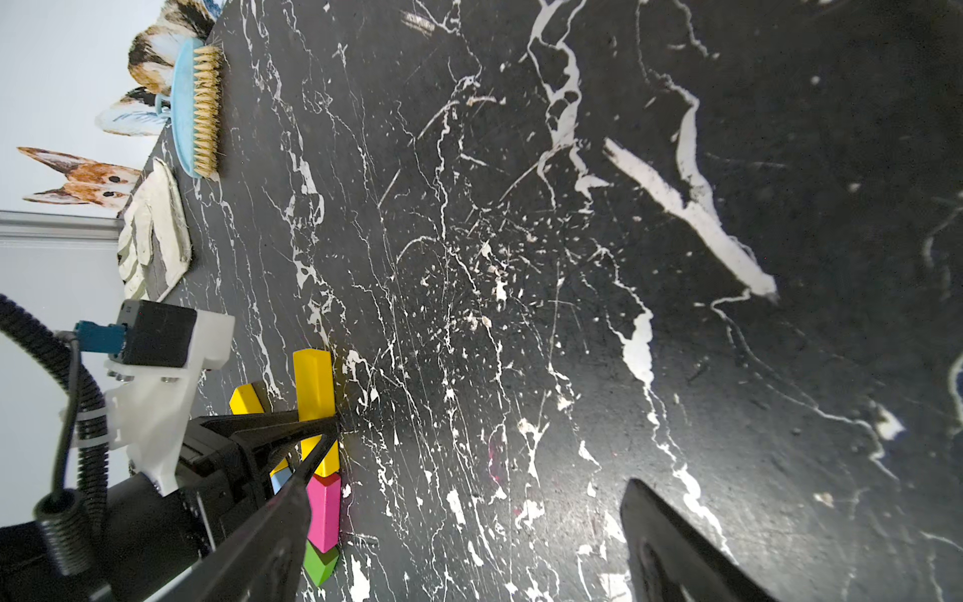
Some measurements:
the yellow stub @ <325, 464> L/R = left
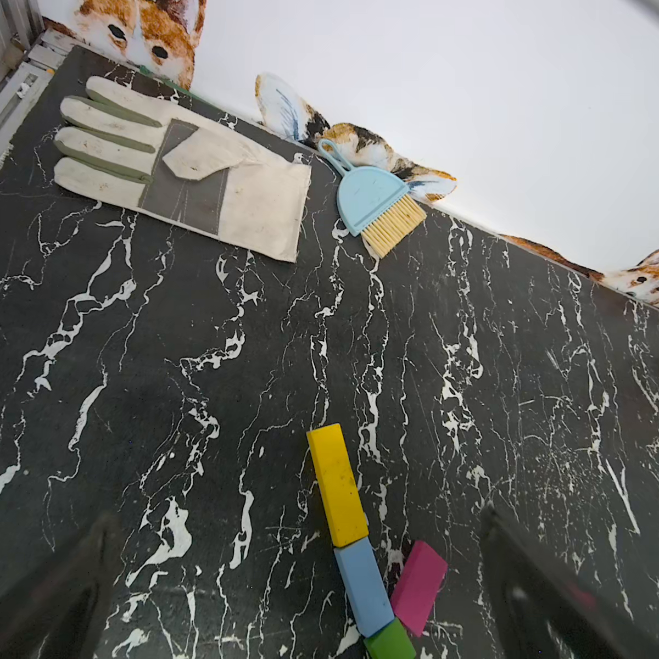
the magenta block @ <417, 587> L/R = right
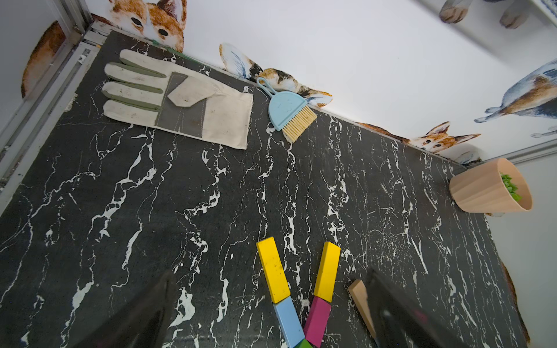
the short tan block @ <360, 298> L/R = right
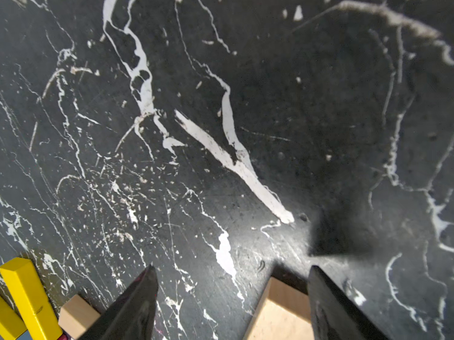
the tan bar @ <285, 310> L/R = right
